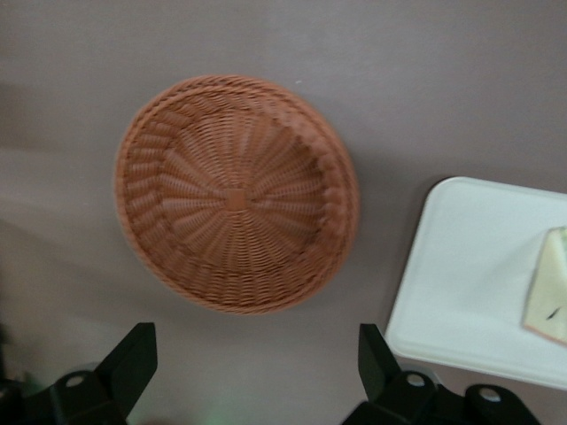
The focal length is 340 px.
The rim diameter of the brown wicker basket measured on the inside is 273 millimeters.
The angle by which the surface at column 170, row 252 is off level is 54°.
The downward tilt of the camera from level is 70°.
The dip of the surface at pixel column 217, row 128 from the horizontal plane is 4°.
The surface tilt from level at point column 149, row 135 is 60°.
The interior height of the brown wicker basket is 47 millimeters.
